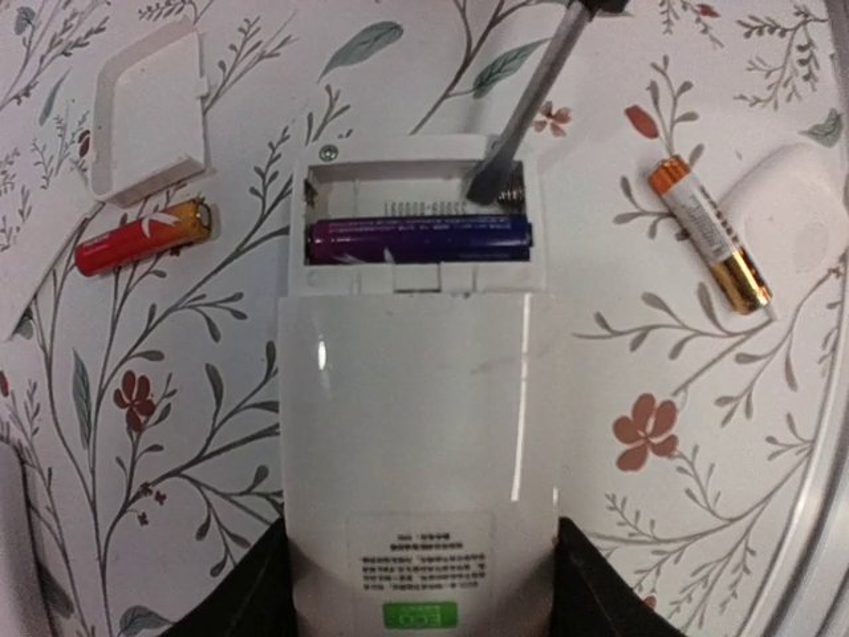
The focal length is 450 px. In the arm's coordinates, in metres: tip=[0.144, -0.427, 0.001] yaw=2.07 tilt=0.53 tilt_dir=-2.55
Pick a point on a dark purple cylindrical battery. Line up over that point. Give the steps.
Dark purple cylindrical battery: pixel (482, 238)
Where the gripper would land: (422, 541)
Offset right in the picture ≈ 0.013 m
Offset up in the picture ≈ 0.066 m
Picture right, in the arm's axes = (cos(yaw), sin(yaw)) = (cos(2.07), sin(2.07)) = (-0.479, 0.878)
Picture up, in the arm's axes = (-sin(yaw), cos(yaw)) = (-0.878, -0.479)
Move = offset right × picture right + offset up × picture up = 0.013 × (-0.479, 0.878) + 0.066 × (-0.878, -0.479) = (-0.064, -0.020) m
New position = tip + move = (0.144, -0.427) + (-0.064, -0.020) = (0.080, -0.447) m
Distance to move = √((-0.064)² + (-0.020)²) = 0.067 m
Lined up before the move (within 0.02 m)? 0.067 ≥ 0.02, so no
